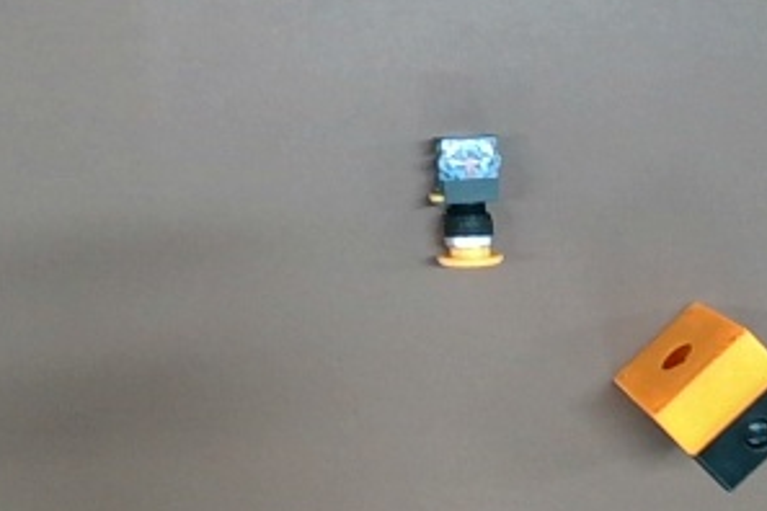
Operator: Estimate the orange-yellow button at pixel 706,367's real width, not how big it looks in the image. Measure in cm. Format: JSON
Robot: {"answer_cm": 6.9}
Operator: So how far away from us is the orange-yellow button at pixel 706,367 in this picture (cm)? Format: JSON
Robot: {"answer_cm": 54.9}
